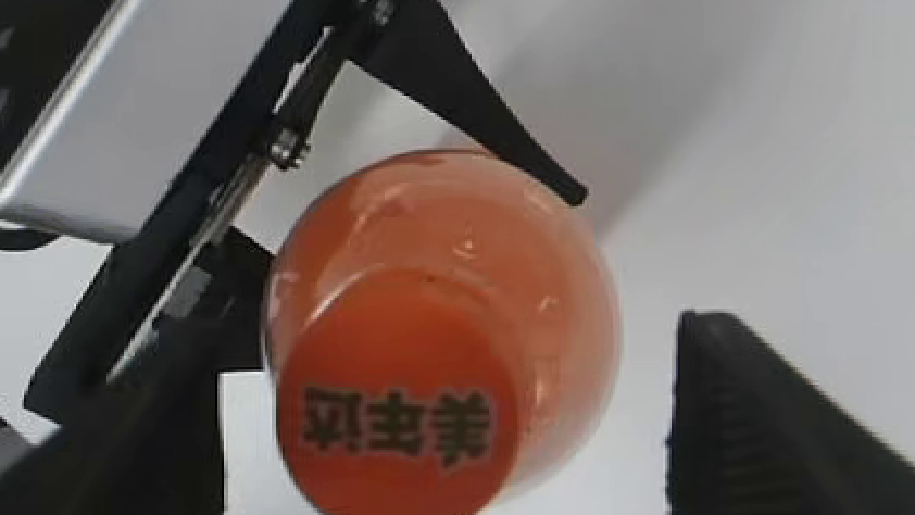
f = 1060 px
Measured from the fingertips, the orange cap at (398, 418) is 0.7 cm away.
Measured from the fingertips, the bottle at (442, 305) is 1.1 cm away.
